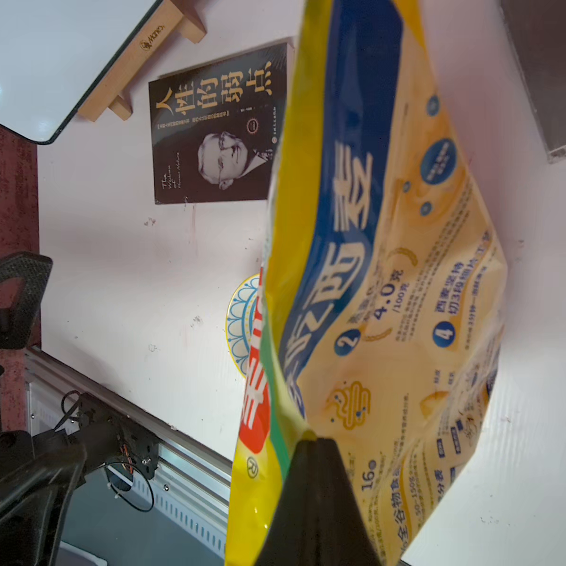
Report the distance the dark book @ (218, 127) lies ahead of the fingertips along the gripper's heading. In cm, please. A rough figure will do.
34cm from the fingertips.
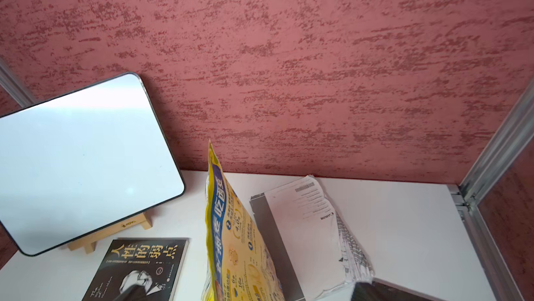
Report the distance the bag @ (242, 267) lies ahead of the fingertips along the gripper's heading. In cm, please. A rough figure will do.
15cm from the fingertips.
